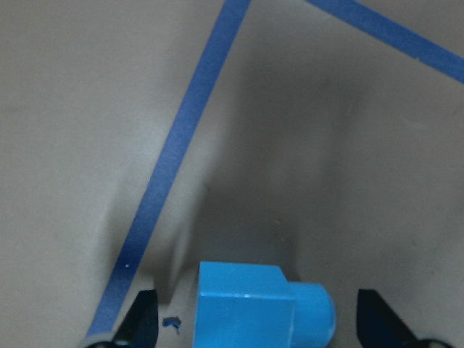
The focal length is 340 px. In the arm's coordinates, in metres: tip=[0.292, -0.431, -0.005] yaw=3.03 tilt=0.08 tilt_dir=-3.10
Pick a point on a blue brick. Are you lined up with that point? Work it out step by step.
Blue brick: pixel (250, 307)
Going straight down, the gripper lands at: (260, 295)
Gap right in the picture ≈ -0.008 m
Gap up in the picture ≈ 0.010 m, after correcting for the viewing angle (in raw pixels, the point is below the landing spot)
Picture right, in the arm's axes = (cos(yaw), sin(yaw)) = (cos(3.03), sin(3.03)) = (-0.994, 0.111)
Picture up, in the arm's axes = (-sin(yaw), cos(yaw)) = (-0.111, -0.994)
Move = gap right * picture right + gap up * picture up = -0.008 * (-0.994, 0.111) + 0.010 * (-0.111, -0.994) = (0.007, -0.011) m
Target = tip + move = (0.292, -0.431) + (0.007, -0.011) = (0.299, -0.442) m
Length of the move = sqrt(0.007^2 + (-0.011)^2) = 0.013 m
Lined up (within 0.02 m)? 0.013 < 0.02, so yes
